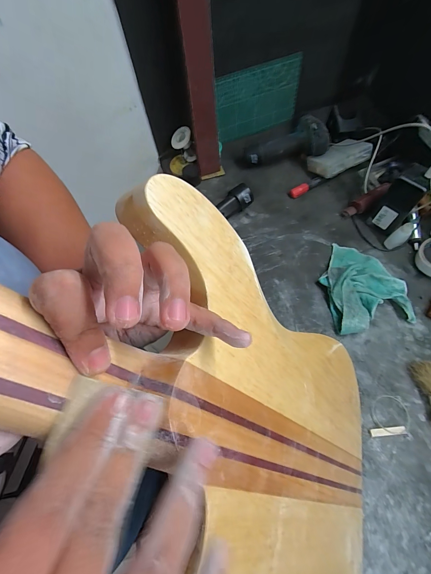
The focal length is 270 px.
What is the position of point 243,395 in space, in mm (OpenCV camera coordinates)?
(20, 79, 194)

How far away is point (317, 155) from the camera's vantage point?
0.597 meters

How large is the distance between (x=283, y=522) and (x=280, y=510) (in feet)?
0.035

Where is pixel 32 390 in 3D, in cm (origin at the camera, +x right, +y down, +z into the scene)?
(-7.6, 4.3, 11.1)

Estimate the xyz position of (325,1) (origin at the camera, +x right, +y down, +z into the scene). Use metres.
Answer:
(0.219, -0.570, 0.531)

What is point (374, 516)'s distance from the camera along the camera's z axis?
0.374 m

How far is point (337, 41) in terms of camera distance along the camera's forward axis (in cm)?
60.9

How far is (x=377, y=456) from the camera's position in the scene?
15.81 inches

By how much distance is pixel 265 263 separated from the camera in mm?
548

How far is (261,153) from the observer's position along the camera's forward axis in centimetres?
62.9

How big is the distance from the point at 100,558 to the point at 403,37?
0.918m

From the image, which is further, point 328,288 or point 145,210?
point 328,288

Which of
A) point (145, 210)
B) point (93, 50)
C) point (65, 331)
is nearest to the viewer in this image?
point (65, 331)

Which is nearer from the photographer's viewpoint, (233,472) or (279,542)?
(233,472)

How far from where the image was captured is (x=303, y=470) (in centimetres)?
24.7

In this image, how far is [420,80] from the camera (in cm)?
63.1

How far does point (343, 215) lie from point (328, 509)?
512 millimetres

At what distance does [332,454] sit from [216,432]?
21.3 centimetres

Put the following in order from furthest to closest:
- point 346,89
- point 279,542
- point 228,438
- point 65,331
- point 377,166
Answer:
point 346,89
point 377,166
point 279,542
point 228,438
point 65,331

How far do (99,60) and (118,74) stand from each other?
38 millimetres

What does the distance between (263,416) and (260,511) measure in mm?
61

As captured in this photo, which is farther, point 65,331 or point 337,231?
point 337,231

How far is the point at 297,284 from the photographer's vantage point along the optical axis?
1.717ft
